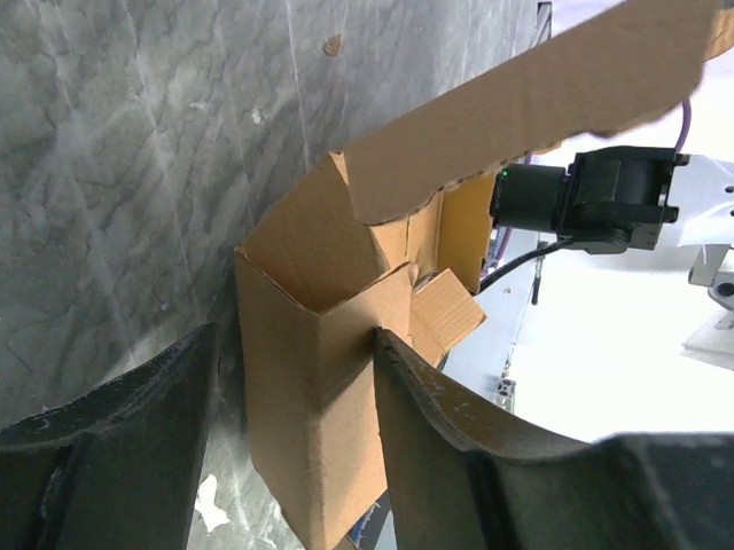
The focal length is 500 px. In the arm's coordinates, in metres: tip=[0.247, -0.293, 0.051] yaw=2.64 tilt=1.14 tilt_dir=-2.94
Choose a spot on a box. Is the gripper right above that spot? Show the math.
Box: at (321, 297)
Where the gripper would land: (295, 336)
Offset right in the picture: about 0.001 m
Offset up in the picture: about 0.013 m
Picture right, in the arm's axes = (cos(yaw), sin(yaw)) = (cos(2.64), sin(2.64)) = (-0.877, 0.481)
Picture up, in the arm's axes = (-sin(yaw), cos(yaw)) = (-0.481, -0.877)
Move = offset right * picture right + offset up * picture up = 0.001 * (-0.877, 0.481) + 0.013 * (-0.481, -0.877) = (-0.007, -0.011) m
Target = tip + move = (0.247, -0.293) + (-0.007, -0.011) = (0.240, -0.304) m
Distance to move = sqrt((-0.007)^2 + (-0.011)^2) = 0.013 m
Lined up (within 0.02 m)? 0.013 < 0.02, so yes
